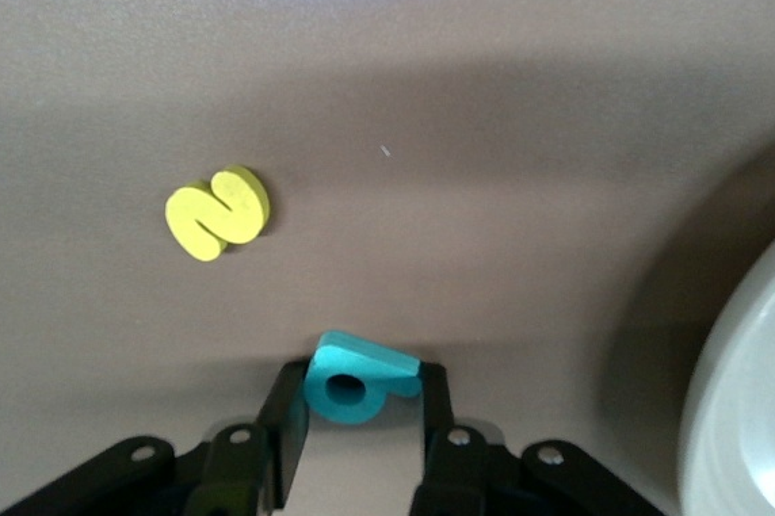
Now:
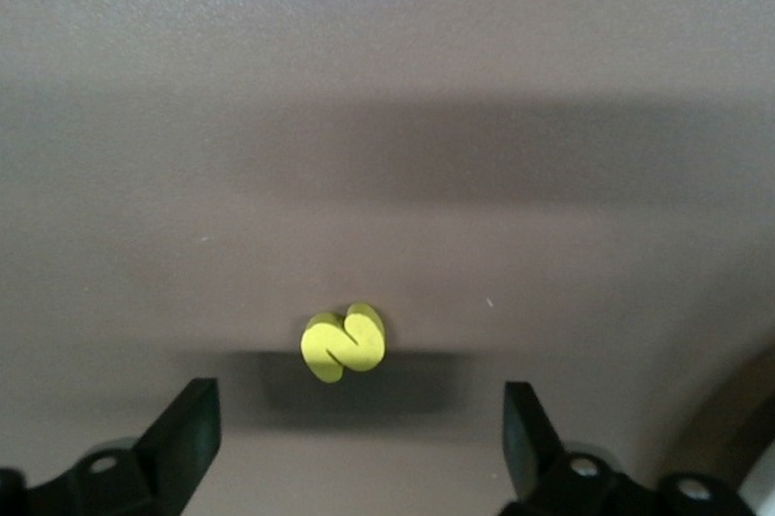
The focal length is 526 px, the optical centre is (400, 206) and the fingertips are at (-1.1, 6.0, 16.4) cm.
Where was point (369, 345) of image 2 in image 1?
[244, 210]
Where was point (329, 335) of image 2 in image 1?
[197, 203]
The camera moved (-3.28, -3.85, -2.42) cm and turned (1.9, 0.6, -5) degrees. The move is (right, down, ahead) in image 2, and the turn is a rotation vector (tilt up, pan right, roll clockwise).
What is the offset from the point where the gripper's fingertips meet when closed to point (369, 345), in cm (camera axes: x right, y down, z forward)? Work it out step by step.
Same point in image 1: (244, 210)
Lens distortion: small
Without the rotation = (244, 210) rotated by (-1.9, -0.6, 5) degrees = (237, 214)
Disparity in x = 237 - 369 = -132 px
Pixels from centre = 237 - 400 = -163 px
Depth = (focal length * move right - pixels from centre * move ahead) / disparity = (526 * (-3.28) - (-163) * (-2.42)) / (-132) = (-1725.28 - 394.46) / (-132) = -2119.74 / (-132) = 16.1 cm
Right of the camera = (x - centre x) * depth / focal length = (369 - 400) * 16.1 / 526 = -0.9 cm
Down from the camera = (y - centre y) * depth / focal length = (345 - 206) * 16.1 / 526 = 4.3 cm
From the fingertips = (right, down, depth) - fingertips = (-0.9, 4.3, 16.1) - (-1.1, 6.0, 16.4) = (0.2, -1.7, -0.3) cm
If I closed now, would that point be between the fingertips? maybe
